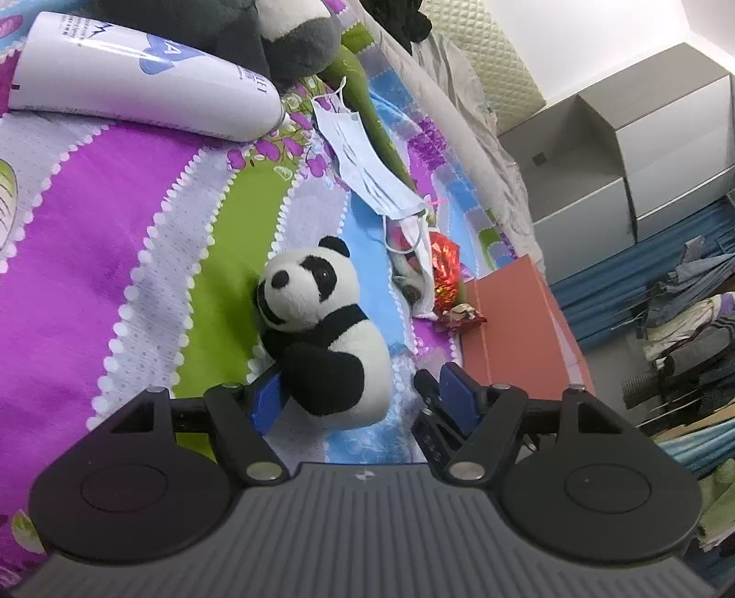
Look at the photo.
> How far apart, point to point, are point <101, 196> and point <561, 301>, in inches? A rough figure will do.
The distance is about 109 in.
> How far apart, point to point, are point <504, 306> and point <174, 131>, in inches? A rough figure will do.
The distance is about 16 in.
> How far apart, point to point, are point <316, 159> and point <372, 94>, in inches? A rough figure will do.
The distance is about 12 in.
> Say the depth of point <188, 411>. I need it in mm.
The depth is 84 mm.
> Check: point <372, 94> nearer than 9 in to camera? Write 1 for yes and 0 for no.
0
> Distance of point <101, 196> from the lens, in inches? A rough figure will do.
Maybe 5 in.
